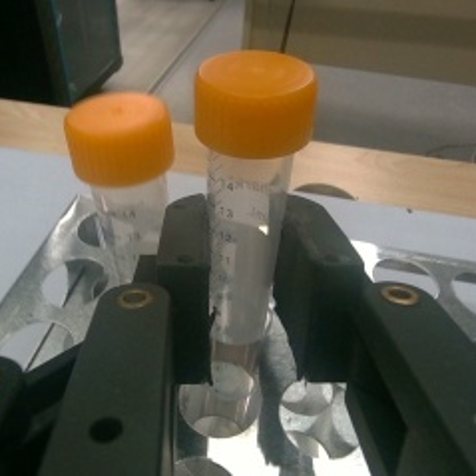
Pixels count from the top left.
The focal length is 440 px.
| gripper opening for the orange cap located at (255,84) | 1.8 centimetres |
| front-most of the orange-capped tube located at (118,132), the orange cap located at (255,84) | the orange cap |
